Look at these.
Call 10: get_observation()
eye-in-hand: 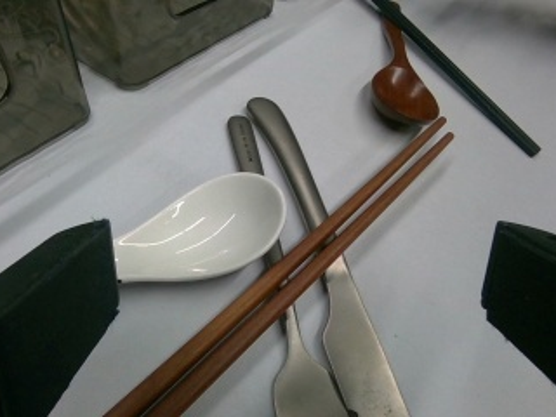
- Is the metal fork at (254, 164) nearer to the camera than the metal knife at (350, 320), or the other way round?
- The metal knife.
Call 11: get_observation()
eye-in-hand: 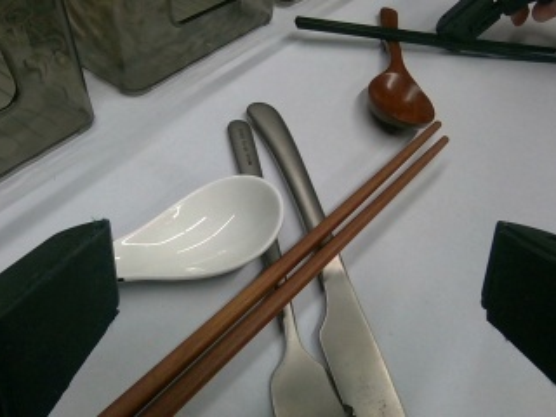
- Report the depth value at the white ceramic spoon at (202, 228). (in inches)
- About 6.0 in.
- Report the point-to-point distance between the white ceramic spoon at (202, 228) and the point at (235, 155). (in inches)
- About 2.3 in.
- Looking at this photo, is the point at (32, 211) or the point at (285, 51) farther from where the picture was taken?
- The point at (285, 51).
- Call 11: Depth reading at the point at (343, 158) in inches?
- About 8.3 in.
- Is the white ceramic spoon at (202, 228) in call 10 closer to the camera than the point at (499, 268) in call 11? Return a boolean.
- False
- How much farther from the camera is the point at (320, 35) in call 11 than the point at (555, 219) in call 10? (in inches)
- 3.9 in.
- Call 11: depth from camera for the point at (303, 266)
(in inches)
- About 5.9 in.
